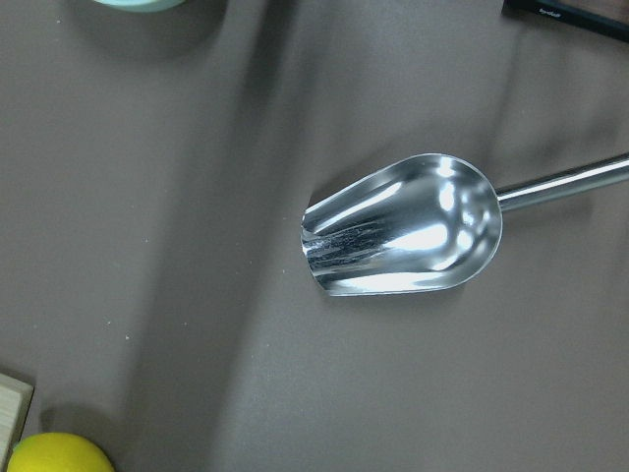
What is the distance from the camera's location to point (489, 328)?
360 millimetres

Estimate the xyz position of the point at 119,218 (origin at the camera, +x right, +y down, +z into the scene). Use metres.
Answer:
(-0.160, -0.013, 0.370)

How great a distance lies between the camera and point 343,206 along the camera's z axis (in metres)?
0.338

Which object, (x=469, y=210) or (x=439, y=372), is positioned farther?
(x=439, y=372)

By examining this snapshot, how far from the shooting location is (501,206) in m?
0.312

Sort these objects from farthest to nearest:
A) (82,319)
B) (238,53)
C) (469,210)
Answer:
1. (82,319)
2. (238,53)
3. (469,210)

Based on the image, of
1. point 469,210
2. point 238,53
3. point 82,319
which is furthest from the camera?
point 82,319

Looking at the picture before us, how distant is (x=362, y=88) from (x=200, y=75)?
0.417 feet

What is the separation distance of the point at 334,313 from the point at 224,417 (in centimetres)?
12.7

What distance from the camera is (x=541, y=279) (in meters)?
0.355

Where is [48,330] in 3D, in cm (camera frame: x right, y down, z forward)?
(-22.4, 8.1, 38.0)

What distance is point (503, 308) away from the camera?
1.175 feet

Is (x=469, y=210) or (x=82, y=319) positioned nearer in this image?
(x=469, y=210)

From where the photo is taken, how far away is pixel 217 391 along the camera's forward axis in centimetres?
37.6

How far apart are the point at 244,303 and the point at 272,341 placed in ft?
0.128

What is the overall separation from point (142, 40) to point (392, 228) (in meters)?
0.246

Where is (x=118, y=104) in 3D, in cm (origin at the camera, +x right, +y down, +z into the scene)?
(-15.8, -10.4, 36.3)

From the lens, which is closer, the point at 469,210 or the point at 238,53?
the point at 469,210

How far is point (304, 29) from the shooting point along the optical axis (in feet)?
1.152

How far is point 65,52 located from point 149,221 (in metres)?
0.151

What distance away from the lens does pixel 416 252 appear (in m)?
0.338

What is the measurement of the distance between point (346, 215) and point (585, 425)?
10.05 inches

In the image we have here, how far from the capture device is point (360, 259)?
13.59 inches
